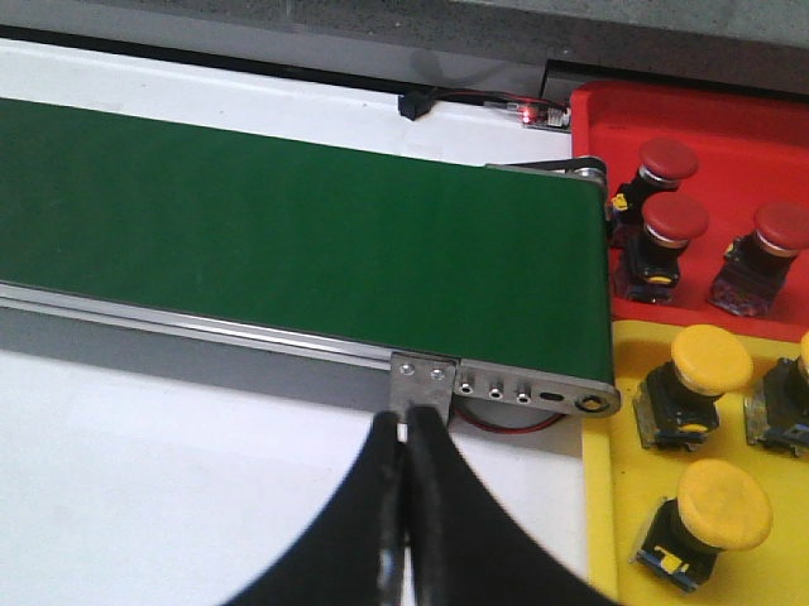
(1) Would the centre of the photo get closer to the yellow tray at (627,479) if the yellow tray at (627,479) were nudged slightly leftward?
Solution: yes
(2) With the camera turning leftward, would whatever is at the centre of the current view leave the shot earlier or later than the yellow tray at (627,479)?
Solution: later
